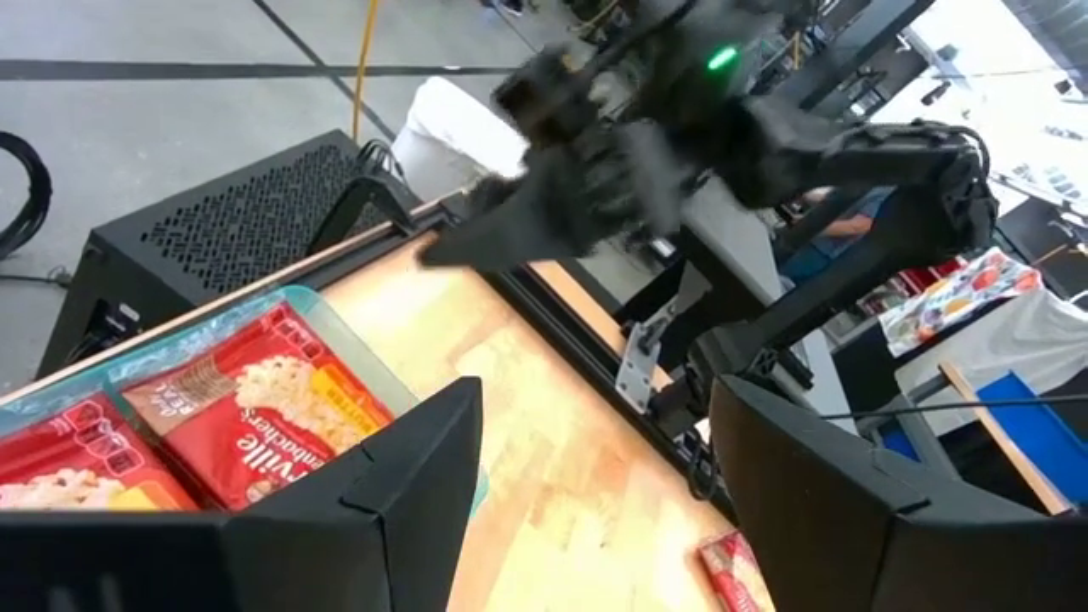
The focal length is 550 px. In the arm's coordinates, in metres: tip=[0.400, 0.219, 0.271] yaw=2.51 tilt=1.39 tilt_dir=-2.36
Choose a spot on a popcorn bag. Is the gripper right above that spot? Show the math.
Popcorn bag: pixel (262, 408)
Going straight down, the gripper lands: below the image
Error right in the image ≈ -0.045 m
Error up in the image ≈ 0.144 m
Image right, in the arm's axes = (cos(yaw), sin(yaw)) = (cos(2.51), sin(2.51)) = (-0.807, 0.590)
Image up, in the arm's axes = (-sin(yaw), cos(yaw)) = (-0.590, -0.807)
Move = error right * image right + error up * image up = -0.045 * (-0.807, 0.590) + 0.144 * (-0.590, -0.807) = (-0.049, -0.143) m
Goal = tip + move = (0.400, 0.219) + (-0.049, -0.143) = (0.351, 0.076) m
Distance to move = sqrt((-0.049)^2 + (-0.143)^2) = 0.151 m
Lined up (within 0.02 m)? 0.151 >= 0.02, so no
